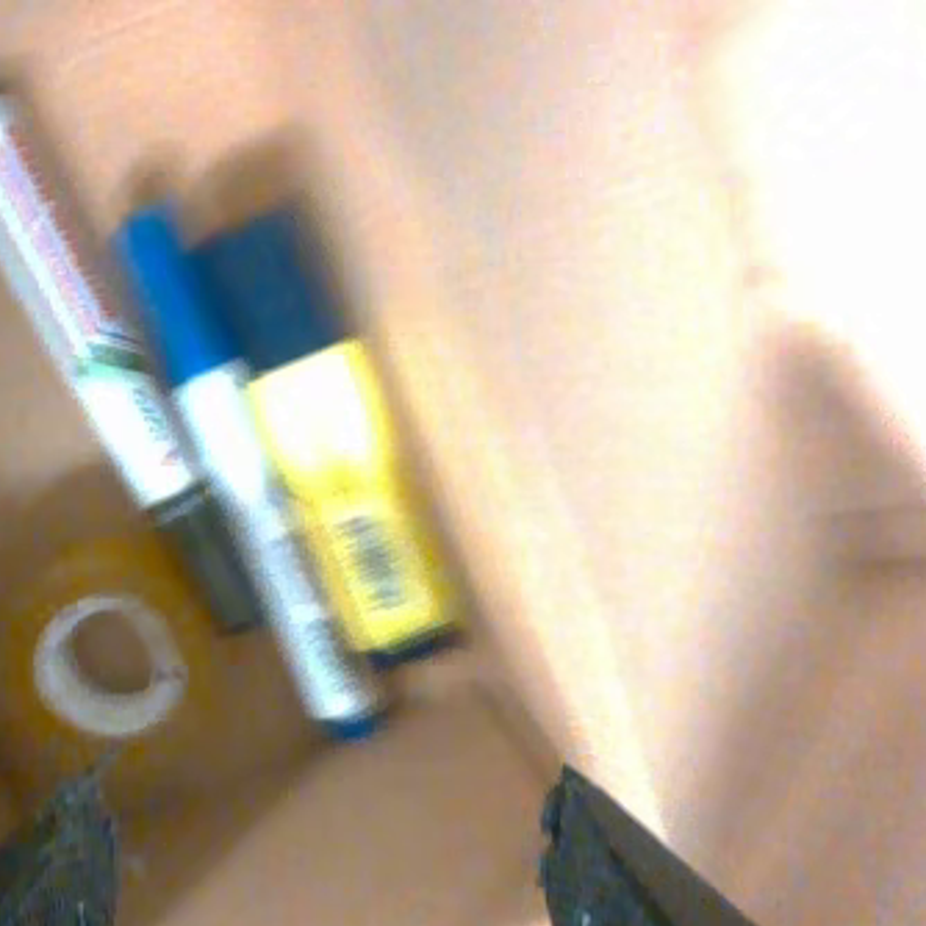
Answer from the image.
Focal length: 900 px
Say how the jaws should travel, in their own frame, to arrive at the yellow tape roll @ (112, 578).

left by 5.6 cm, then down by 3.9 cm, then forward by 12.0 cm

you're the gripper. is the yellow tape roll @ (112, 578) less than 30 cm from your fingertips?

yes

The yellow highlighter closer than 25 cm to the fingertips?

yes

